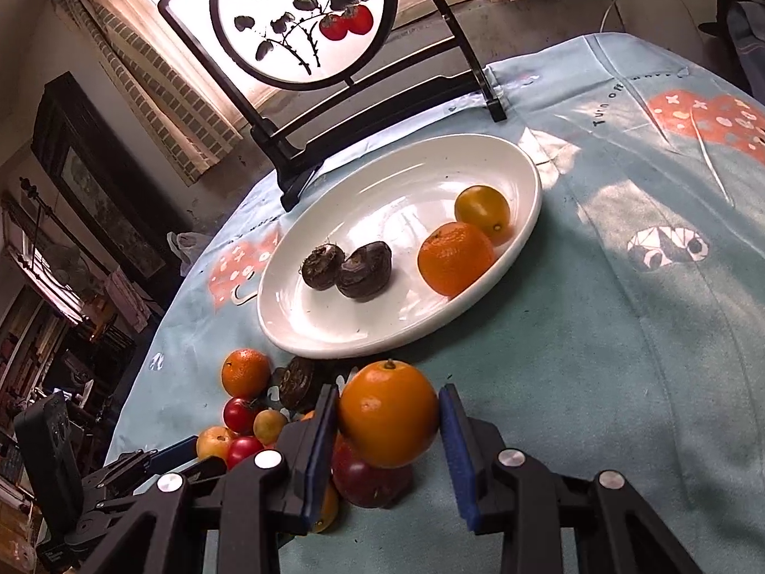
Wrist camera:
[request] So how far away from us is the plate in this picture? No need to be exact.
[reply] 324 millimetres
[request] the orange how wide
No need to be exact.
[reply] 35 millimetres
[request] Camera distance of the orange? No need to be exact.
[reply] 105 millimetres
